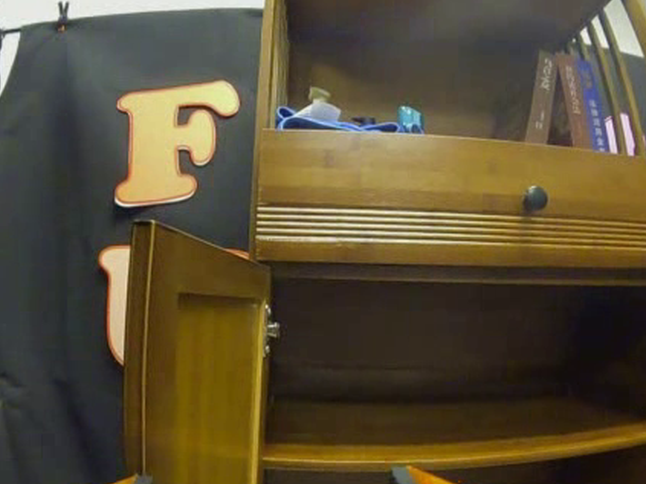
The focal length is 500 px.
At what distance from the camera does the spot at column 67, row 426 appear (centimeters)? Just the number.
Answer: 93
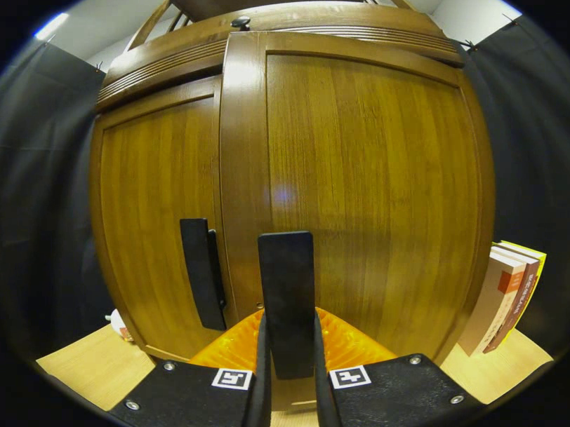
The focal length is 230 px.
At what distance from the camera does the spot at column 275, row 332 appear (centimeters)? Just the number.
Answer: 12
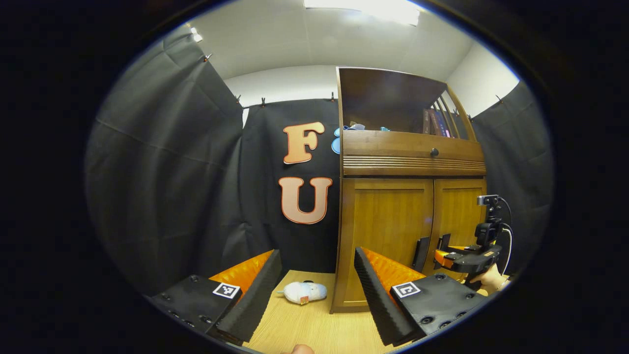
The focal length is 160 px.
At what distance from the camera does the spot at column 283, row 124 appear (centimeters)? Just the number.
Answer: 107
